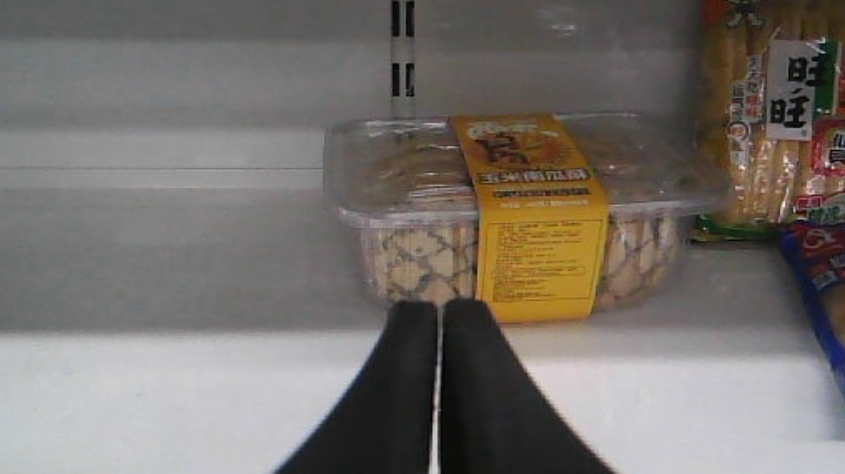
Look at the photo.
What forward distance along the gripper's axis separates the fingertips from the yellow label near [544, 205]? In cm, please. The axial distance from the jaws to the yellow label near [544, 205] is 31.1 centimetres.
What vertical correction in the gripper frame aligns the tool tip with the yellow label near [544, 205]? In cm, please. For the arm to point straight at the yellow label near [544, 205], its up/down shift in the gripper's frame is 11.8 centimetres down.
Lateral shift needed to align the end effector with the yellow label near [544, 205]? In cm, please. Relative to the jaws, the side-to-side position of the yellow label near [544, 205] is 5.9 centimetres to the right.
